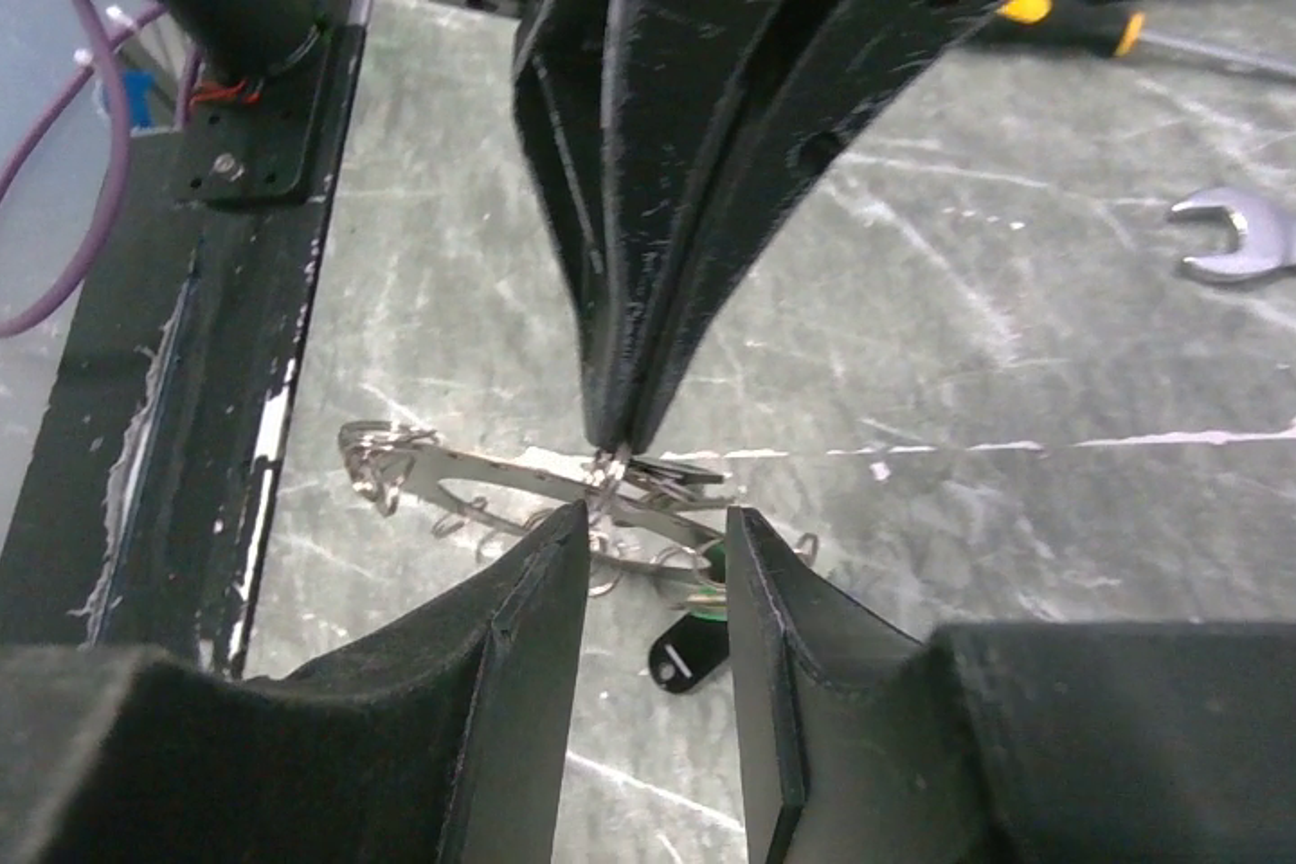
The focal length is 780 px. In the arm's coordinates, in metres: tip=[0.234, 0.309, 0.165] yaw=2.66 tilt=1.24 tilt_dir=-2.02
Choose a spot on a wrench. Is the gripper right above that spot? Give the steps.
Wrench: pixel (1286, 242)
Spot straight below the gripper: (718, 628)
Offset right in the image ~ 0.234 m
Offset up in the image ~ 0.147 m
Image right, in the arm's axes = (cos(yaw), sin(yaw)) = (cos(2.66), sin(2.66)) = (-0.886, 0.463)
Image up, in the arm's axes = (-sin(yaw), cos(yaw)) = (-0.463, -0.886)
Move = offset right * image right + offset up * image up = 0.234 * (-0.886, 0.463) + 0.147 * (-0.463, -0.886) = (-0.275, -0.022) m
New position = tip + move = (0.234, 0.309) + (-0.275, -0.022) = (-0.041, 0.287) m
Distance to move = sqrt((-0.275)**2 + (-0.022)**2) = 0.276 m
Lined up (within 0.02 m)? 0.276 >= 0.02, so no
